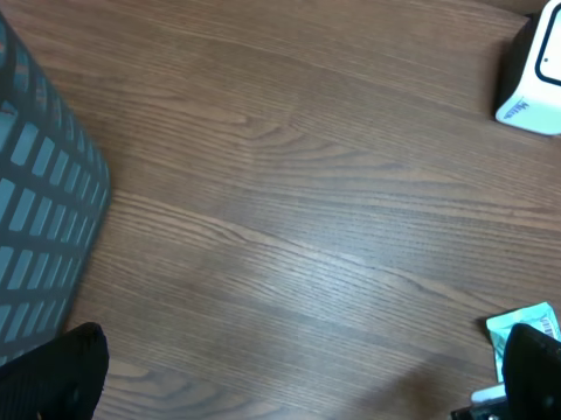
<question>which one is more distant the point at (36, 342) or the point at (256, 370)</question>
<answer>The point at (256, 370).</answer>
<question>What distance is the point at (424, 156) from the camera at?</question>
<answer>~17.0 inches.</answer>
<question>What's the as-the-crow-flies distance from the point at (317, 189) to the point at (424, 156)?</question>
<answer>~5.2 inches.</answer>
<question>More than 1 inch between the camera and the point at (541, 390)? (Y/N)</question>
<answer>Y.</answer>
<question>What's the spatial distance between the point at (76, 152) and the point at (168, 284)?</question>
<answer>~6.2 inches.</answer>
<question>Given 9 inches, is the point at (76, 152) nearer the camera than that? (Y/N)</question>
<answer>N.</answer>
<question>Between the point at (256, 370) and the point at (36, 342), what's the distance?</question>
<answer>~7.6 inches.</answer>
